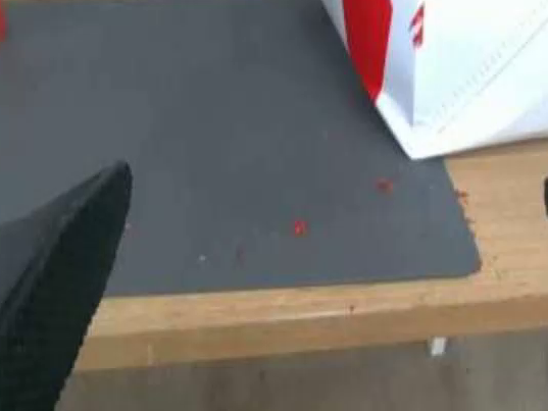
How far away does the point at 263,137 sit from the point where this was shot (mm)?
390

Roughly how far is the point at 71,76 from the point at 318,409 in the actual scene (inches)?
34.8

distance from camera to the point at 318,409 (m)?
1.174

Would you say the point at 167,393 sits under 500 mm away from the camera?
Nope

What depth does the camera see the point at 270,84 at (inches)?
17.7

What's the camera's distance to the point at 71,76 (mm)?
471

